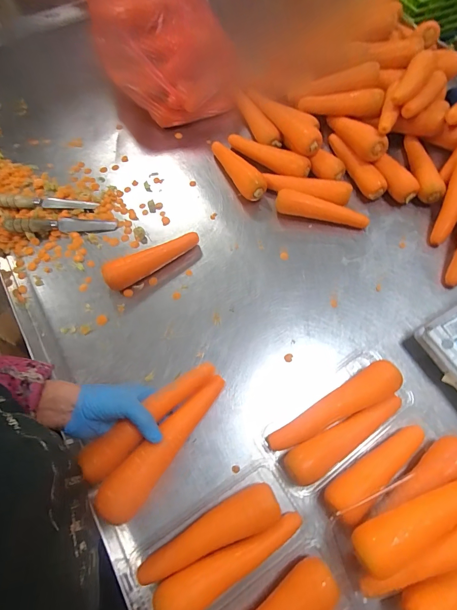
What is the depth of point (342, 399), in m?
0.445
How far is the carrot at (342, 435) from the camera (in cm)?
45.2
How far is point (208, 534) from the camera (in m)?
0.391
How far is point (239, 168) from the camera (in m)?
0.640
